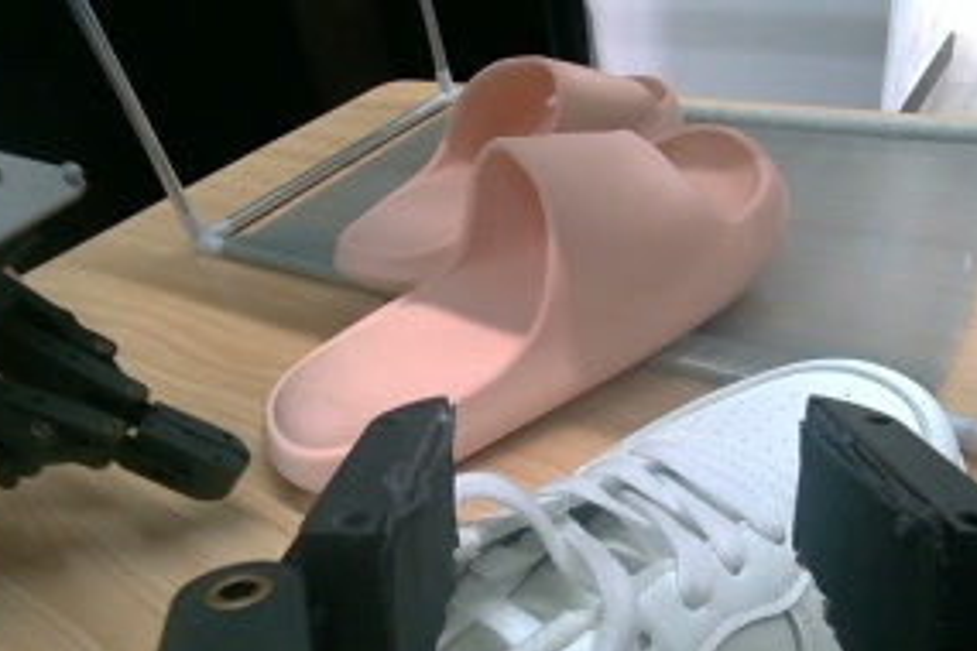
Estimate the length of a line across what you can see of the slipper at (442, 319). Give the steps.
Real size ≈ 25.0 cm
Endpoints: (270, 413), (758, 148)
Size in pixels = √((758 - 270)² + (413 - 148)²) = 555 px
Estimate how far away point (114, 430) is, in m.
0.257
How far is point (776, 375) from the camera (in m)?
0.230
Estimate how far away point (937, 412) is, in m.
0.208
